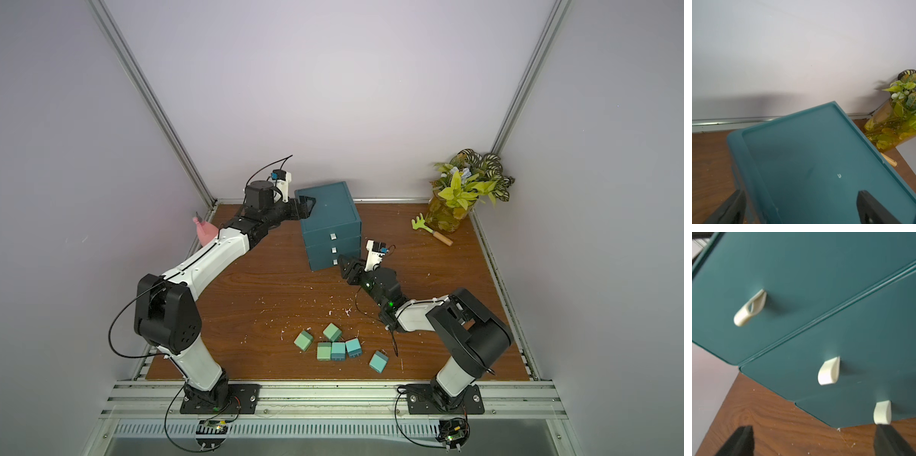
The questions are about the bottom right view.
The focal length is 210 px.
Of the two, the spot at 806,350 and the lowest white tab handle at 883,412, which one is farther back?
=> the lowest white tab handle at 883,412
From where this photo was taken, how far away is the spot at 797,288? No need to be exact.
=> approx. 13 cm
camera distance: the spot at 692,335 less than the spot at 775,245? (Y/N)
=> N
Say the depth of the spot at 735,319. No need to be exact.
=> approx. 13 cm
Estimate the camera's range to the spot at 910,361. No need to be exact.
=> approx. 16 cm
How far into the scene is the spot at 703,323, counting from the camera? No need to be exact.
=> approx. 17 cm
